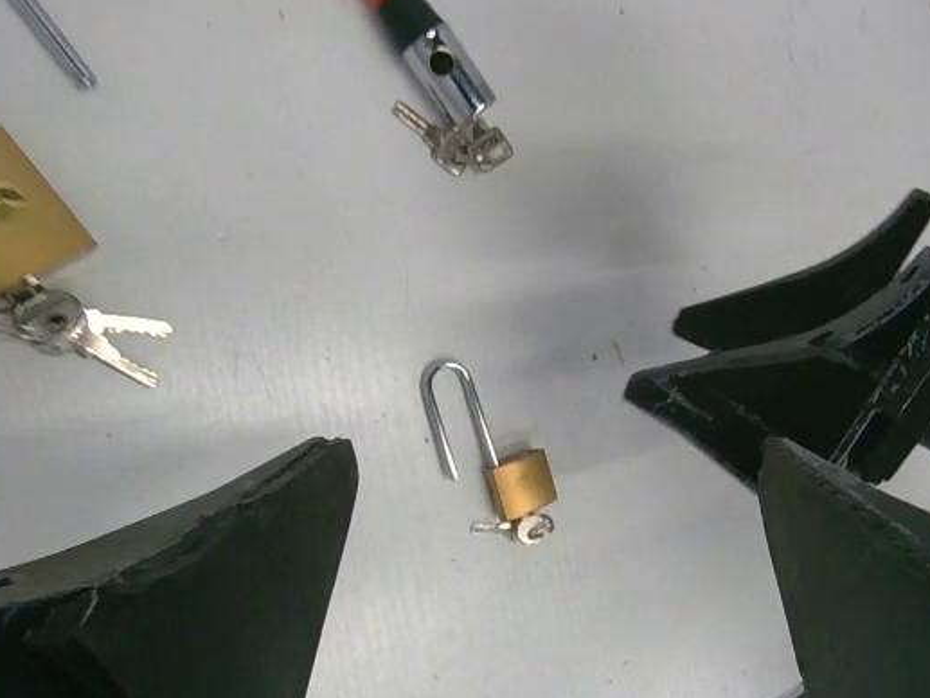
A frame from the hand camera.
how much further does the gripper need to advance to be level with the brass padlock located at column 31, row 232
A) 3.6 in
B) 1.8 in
A)
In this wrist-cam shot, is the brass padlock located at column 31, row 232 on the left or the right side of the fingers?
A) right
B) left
B)
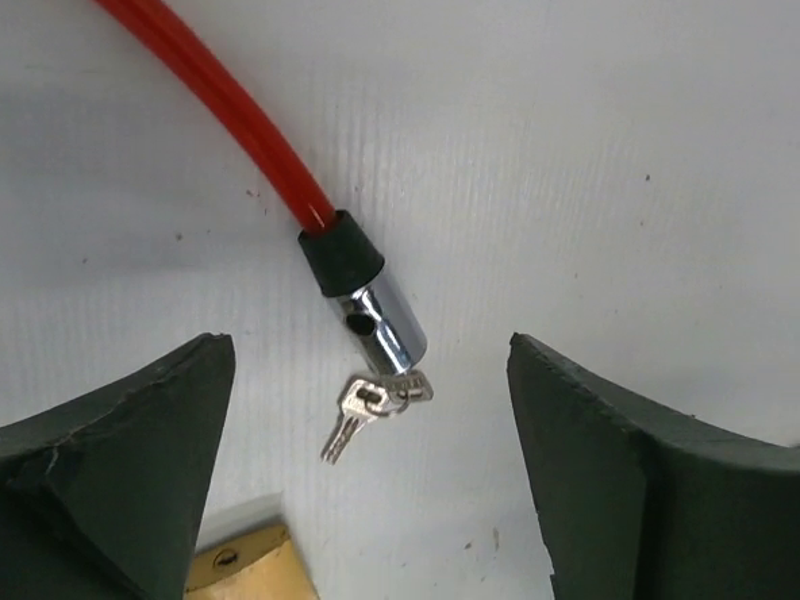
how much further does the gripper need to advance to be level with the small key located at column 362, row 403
0.7 in
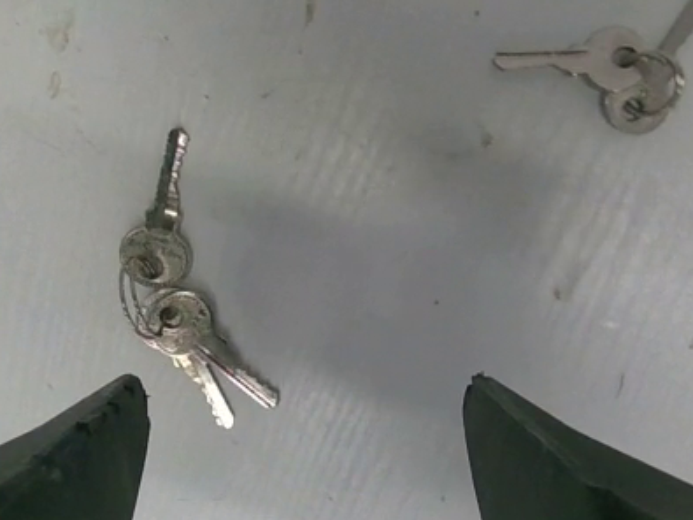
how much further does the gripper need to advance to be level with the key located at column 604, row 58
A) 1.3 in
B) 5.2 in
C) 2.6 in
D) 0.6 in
C)
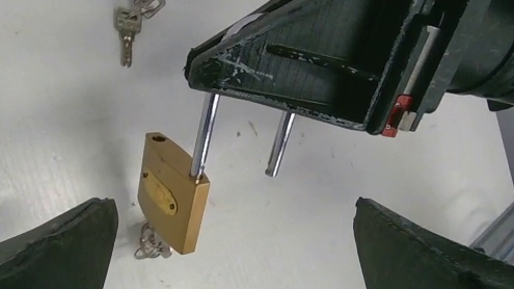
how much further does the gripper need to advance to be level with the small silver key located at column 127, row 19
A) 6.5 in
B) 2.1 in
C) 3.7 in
A)
